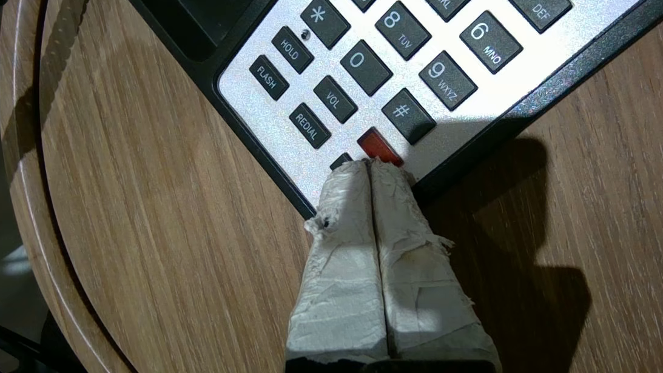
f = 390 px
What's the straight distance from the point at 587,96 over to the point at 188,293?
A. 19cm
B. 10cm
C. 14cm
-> A
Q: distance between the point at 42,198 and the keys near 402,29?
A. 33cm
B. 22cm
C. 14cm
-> B
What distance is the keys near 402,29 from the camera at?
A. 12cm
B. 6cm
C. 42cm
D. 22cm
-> A
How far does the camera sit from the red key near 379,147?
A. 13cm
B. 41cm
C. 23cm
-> A
